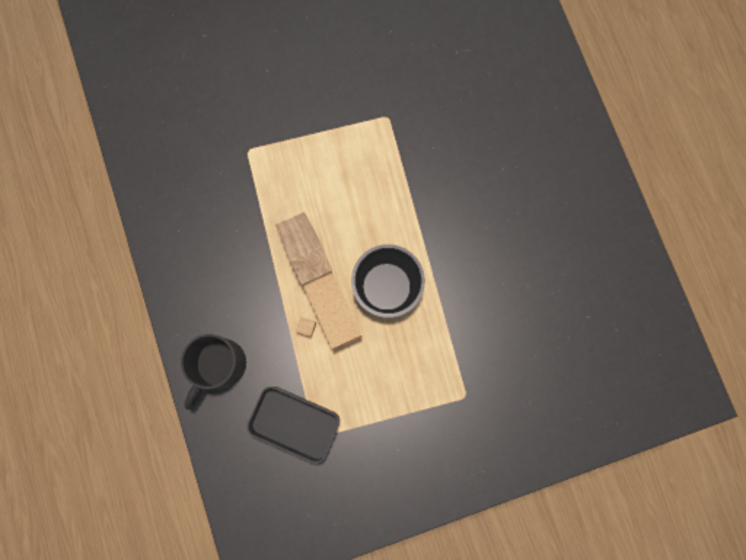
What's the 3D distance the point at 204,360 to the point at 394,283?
about 30.0 cm
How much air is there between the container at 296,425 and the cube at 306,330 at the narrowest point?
about 8.3 cm
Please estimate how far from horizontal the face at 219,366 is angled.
about 0°
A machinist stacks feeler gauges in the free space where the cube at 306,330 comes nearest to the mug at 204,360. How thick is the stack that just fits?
about 8.2 cm
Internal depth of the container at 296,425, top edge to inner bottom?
about 3.9 cm
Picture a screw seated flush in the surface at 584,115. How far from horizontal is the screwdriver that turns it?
about 90°
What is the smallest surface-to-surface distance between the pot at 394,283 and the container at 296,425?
about 14.8 cm
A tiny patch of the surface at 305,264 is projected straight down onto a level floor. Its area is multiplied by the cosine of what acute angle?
about 45°
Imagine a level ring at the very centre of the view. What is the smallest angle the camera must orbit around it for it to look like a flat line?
about 80°
